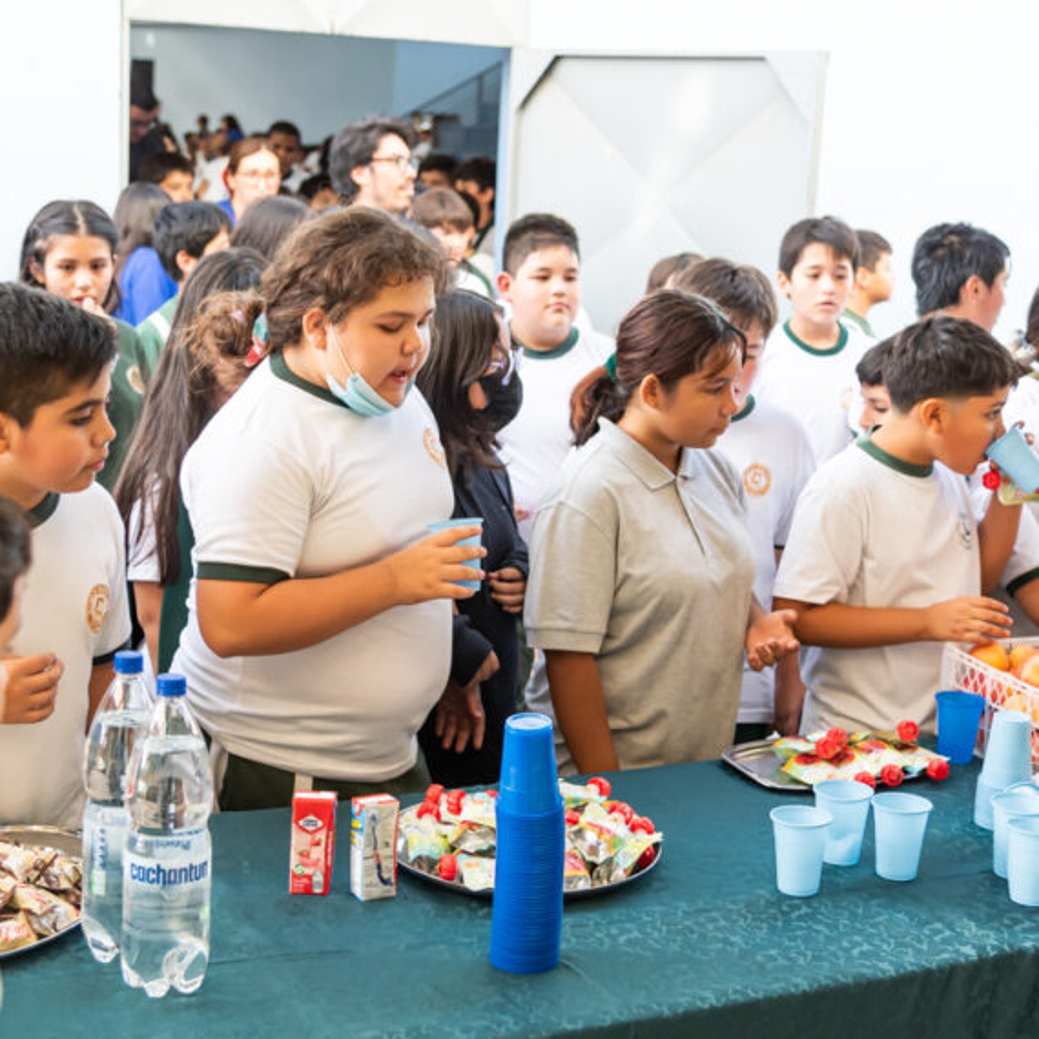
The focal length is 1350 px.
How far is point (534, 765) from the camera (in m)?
1.467
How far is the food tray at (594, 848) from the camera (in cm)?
169.8
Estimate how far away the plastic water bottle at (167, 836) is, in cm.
143.9
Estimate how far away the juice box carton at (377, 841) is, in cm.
165.5
